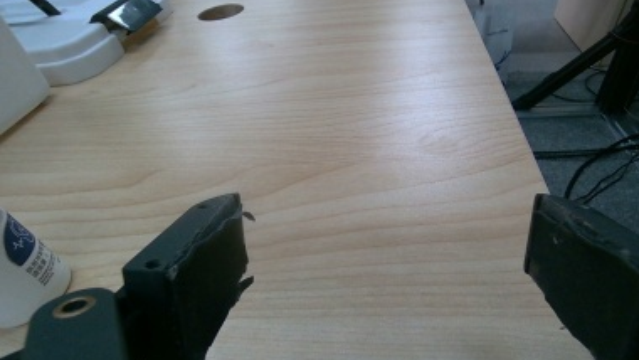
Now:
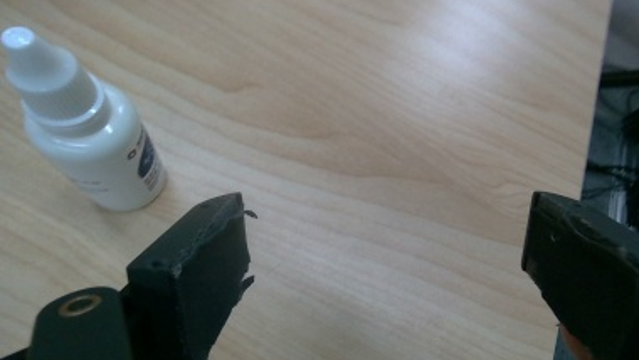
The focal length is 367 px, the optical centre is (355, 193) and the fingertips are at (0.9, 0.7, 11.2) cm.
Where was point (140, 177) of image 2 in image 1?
[16, 265]
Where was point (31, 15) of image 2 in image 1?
out of view
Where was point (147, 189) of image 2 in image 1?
[37, 281]
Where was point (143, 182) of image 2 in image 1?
[26, 271]
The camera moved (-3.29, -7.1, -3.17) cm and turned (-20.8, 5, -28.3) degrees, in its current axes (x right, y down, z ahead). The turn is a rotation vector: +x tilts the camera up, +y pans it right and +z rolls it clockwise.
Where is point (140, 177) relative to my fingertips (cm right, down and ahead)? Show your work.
Same point in image 1: (16, 265)
Lens distortion: small
Corrected for the turn = (16, 265) rotated by (20.8, -5, 28.3) degrees = (-38, -76)
Disparity in y = -76 - 177 = -253 px
Pixels from centre = -76 - 193 = -269 px
Depth = (focal length * move down - pixels from centre * move ahead) / disparity = (367 * (-7.1) - (-269) * (-3.17)) / (-253) = (-2605.7 - 852.73) / (-253) = -3458.43 / (-253) = 13.7 cm
Right of the camera = (x - centre x) * depth / focal length = (140 - 355) * 13.7 / 367 = -8.0 cm
Down from the camera = (y - centre y) * depth / focal length = (177 - 193) * 13.7 / 367 = -0.6 cm
Offset = (right, down, depth) - fingertips = (-8.0, -0.6, 13.7) - (0.9, 0.7, 11.2) = (-8.9, -1.3, 2.5) cm
Is that point where the fingertips would close? no
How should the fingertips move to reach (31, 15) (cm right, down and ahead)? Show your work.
Same point in image 1: out of view, so can't triangulate
Depth: about 17.4 cm
Right of the camera: about -15.5 cm
Down from the camera: about -8.5 cm
Offset = (right, down, depth) - fingertips = (-15.5, -8.5, 17.4) - (0.9, 0.7, 11.2) = (-16.4, -9.2, 6.2) cm
Is that point where the fingertips would close? no
